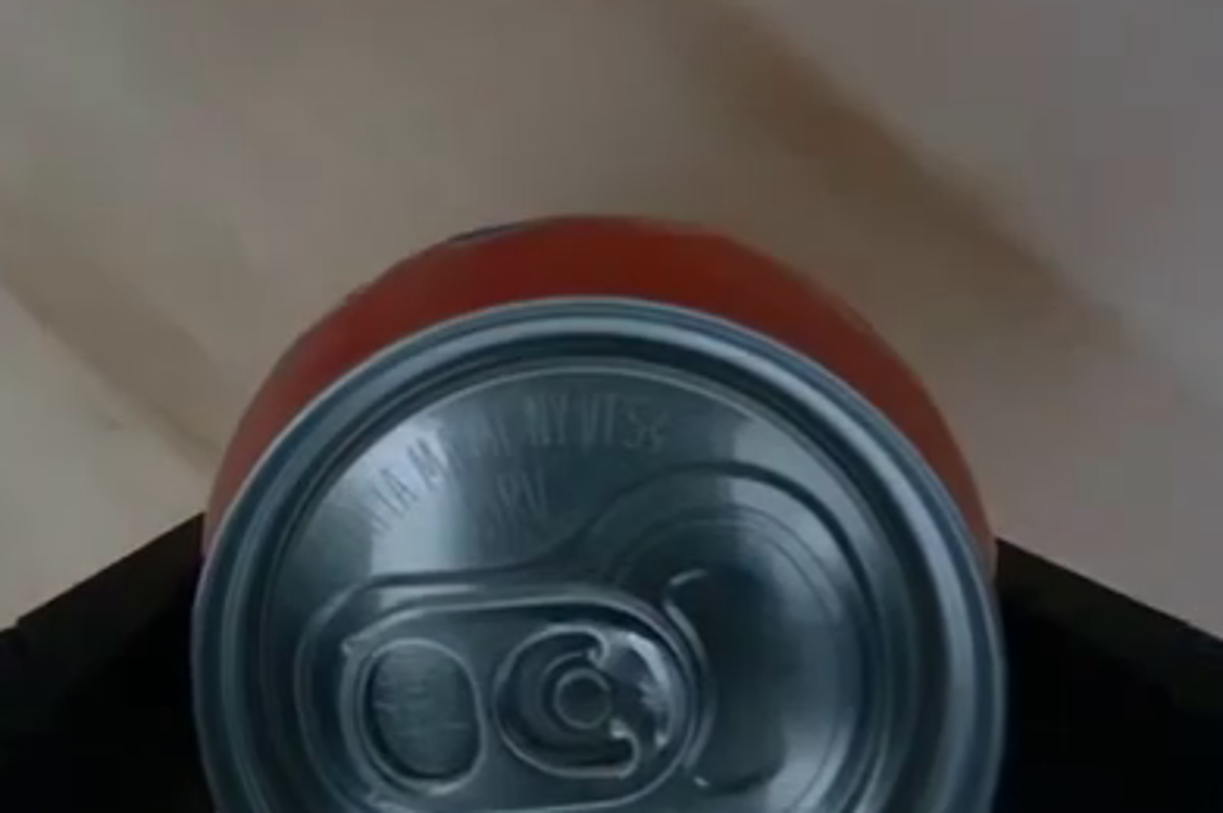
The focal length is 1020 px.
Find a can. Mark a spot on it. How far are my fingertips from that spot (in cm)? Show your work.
Where the fingertips would meet: at (572, 556), depth ≈ 11.0 cm
Can: at (602, 645), depth ≈ 7.3 cm
Forward = object depth - fingertip depth = 7.3 - 11.0 = -3.7 cm
Right of the fingertips ≈ -0.1 cm
Down from the fingertips ≈ 0.0 cm
Total distance = sqrt(forward^2 + right^2 + down^2) = sqrt((-3.7)^2 + (-0.1)^2 + 0.0^2) = 3.7 cm
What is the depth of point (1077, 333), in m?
0.165
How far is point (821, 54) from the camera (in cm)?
16.5
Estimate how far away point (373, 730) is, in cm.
7.6
